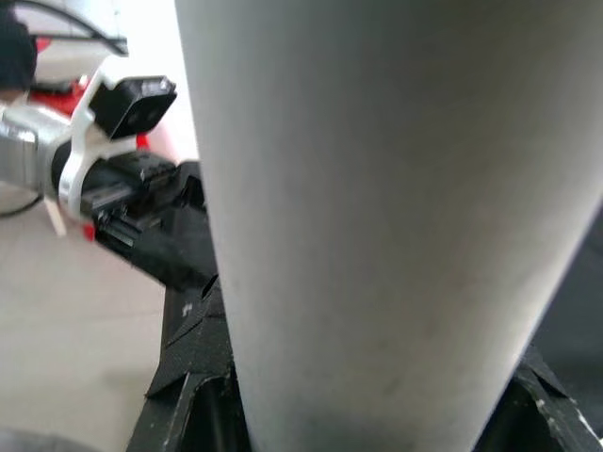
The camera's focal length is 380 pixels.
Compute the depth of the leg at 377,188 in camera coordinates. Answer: 4.1 cm.
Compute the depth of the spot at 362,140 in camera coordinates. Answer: 3.9 cm.
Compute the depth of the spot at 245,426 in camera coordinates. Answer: 6.4 cm.
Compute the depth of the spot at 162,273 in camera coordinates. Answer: 23.0 cm.
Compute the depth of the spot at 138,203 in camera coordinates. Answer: 24.5 cm.
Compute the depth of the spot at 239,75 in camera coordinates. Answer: 4.1 cm.
